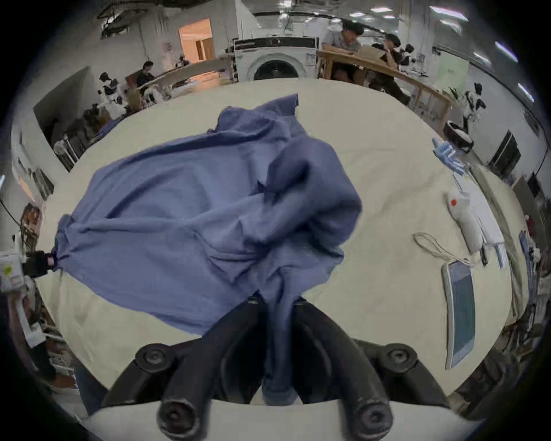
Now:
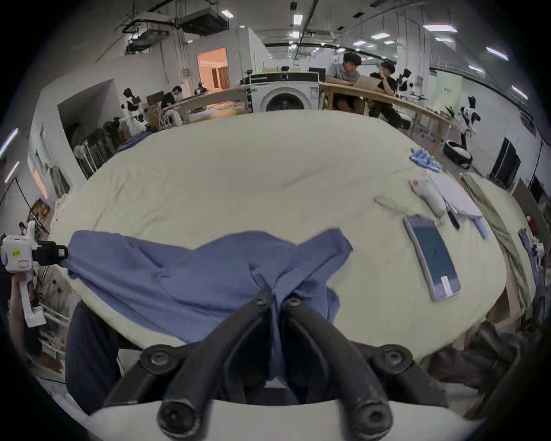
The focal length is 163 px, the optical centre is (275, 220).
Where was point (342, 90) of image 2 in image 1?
[342, 59]
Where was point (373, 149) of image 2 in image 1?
[396, 138]
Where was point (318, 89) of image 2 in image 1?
[316, 56]
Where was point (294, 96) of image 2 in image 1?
[287, 63]
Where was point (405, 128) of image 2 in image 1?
[404, 103]
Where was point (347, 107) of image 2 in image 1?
[346, 78]
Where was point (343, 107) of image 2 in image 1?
[341, 77]
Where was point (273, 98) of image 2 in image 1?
[263, 65]
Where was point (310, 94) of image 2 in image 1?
[306, 61]
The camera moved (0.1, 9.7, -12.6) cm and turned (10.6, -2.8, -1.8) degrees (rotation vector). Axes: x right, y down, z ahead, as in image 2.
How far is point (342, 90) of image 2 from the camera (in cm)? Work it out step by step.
Same point in image 1: (342, 59)
Lens distortion: too large to triangulate
Depth by eye ~ 104.6 cm
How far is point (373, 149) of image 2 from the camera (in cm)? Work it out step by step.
Same point in image 1: (396, 138)
Lens distortion: too large to triangulate
Depth by eye ~ 44.7 cm
